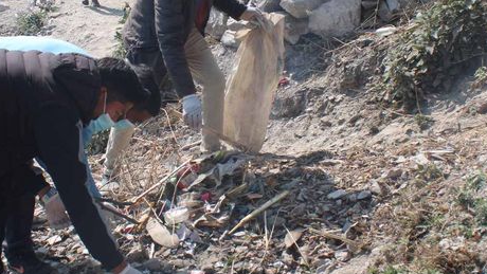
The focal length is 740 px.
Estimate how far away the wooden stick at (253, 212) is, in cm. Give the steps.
Edges: (222, 236), (288, 190)
True span ≈ 41.6 cm
Apparent span = sqrt((288 - 222)^2 + (236 - 190)^2) = 80 px
Depth = focal length * true span / apparent span = 740 * 41.6 / 80 = 384.8 cm
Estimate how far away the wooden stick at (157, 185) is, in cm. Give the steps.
Edges: (129, 203), (194, 161)
True span ≈ 43.7 cm
Apparent span = sqrt((194 - 129)^2 + (203 - 161)^2) = 77 px
Depth = focal length * true span / apparent span = 740 * 43.7 / 77 = 420.0 cm
